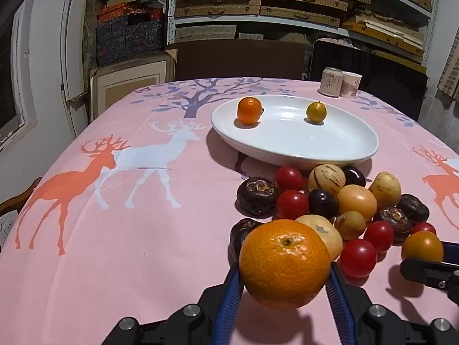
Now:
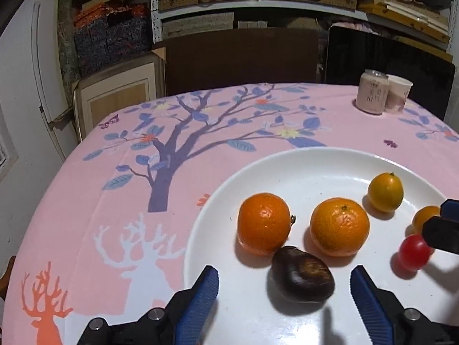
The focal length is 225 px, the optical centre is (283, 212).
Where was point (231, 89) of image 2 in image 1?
[233, 78]
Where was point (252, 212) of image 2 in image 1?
[245, 100]
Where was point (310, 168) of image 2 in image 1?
[276, 104]
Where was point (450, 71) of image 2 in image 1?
[423, 81]
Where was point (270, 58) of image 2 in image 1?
[263, 65]
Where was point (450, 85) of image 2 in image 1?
[424, 94]
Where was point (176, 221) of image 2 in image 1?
[202, 120]
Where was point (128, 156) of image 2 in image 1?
[166, 101]
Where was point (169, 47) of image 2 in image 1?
[180, 48]
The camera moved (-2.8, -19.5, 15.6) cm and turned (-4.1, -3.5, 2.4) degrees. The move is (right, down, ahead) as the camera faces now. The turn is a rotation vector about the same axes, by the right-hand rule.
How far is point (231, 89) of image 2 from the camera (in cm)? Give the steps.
Same point in image 1: (233, 78)
Lens distortion: too large to triangulate
Depth ≈ 46.5 cm
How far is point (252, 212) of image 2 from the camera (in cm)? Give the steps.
Same point in image 1: (245, 100)
Lens distortion: too large to triangulate
Depth ≈ 15.1 cm
